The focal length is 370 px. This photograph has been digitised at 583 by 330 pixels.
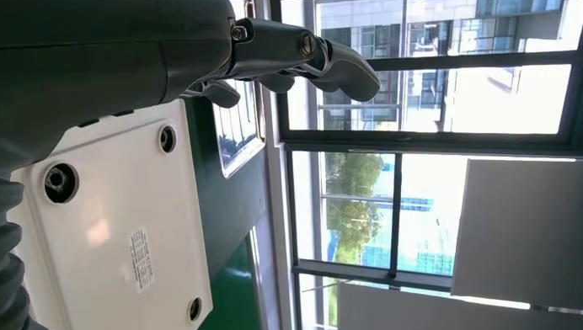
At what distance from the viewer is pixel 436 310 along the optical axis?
9.755 feet

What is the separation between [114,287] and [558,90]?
2805 mm

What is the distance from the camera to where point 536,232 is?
2.501 meters

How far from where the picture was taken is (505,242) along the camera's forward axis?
8.482 ft

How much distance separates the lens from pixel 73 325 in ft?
0.896

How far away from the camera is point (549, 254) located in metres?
2.515

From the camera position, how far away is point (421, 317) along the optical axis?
3027mm

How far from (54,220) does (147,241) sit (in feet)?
0.384

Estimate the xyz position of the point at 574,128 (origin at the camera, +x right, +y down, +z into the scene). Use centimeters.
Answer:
(178.8, -23.1, 238.4)

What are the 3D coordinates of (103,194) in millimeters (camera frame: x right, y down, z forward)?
(-161, 26, 301)

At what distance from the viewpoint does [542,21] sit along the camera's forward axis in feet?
7.389

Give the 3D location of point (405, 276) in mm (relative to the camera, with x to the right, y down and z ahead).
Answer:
(984, 969, 3178)

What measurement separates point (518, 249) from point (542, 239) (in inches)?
6.18

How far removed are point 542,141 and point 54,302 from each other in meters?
2.875

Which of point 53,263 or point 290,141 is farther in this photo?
point 290,141

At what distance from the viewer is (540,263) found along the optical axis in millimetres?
2554

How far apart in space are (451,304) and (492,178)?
1.109 meters

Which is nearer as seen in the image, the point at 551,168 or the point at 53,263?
the point at 53,263

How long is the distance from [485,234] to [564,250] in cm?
47.3

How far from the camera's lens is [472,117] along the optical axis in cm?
256.8

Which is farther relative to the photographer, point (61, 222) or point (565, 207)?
point (565, 207)
